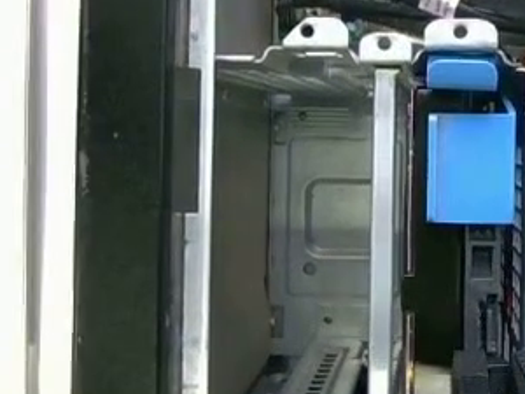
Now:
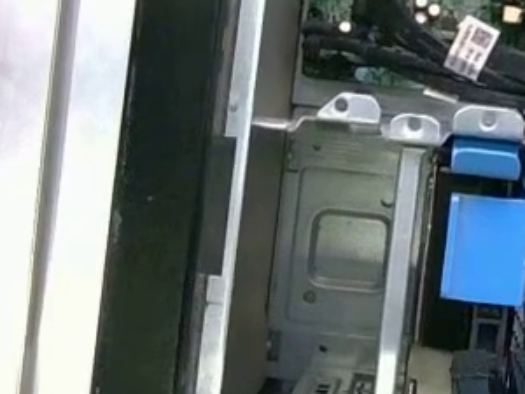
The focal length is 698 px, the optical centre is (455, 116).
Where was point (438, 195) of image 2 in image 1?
[416, 118]
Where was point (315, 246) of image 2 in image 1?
[310, 216]
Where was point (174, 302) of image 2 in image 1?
[149, 241]
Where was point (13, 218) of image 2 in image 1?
[1, 217]
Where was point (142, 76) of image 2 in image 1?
[96, 10]
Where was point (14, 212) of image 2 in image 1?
[2, 212]
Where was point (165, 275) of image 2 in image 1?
[138, 215]
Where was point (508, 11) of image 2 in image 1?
out of view
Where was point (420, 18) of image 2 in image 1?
out of view
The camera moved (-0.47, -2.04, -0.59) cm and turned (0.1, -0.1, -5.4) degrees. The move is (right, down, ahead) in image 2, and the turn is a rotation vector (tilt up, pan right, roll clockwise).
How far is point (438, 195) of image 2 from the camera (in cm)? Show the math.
Same point in image 1: (416, 118)
Lens distortion: small
Corrected for the turn = (416, 118) rotated by (-0.1, 0.1, 5.4) degrees = (417, 116)
Disparity in y = 116 - 195 = -79 px
Pixels from centre = 116 - 116 = 0 px
Depth = (focal length * move down - pixels from centre * move ahead) / disparity = (698 * (-2.04) - 0 * (-0.59)) / (-79) = (-1423.92 - 0) / (-79) = -1423.92 / (-79) = 18.0 cm
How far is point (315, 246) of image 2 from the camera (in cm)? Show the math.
Same point in image 1: (310, 216)
Lens distortion: small
Corrected for the turn = (310, 216) rotated by (-0.1, 0.1, 5.4) degrees = (302, 203)
Disparity in y = 203 - 246 = -43 px
Pixels from centre = 203 - 116 = 87 px
Depth = (focal length * move down - pixels from centre * move ahead) / disparity = (698 * (-2.04) - 87 * (-0.59)) / (-43) = (-1423.92 - (-51.33)) / (-43) = -1372.59 / (-43) = 31.9 cm
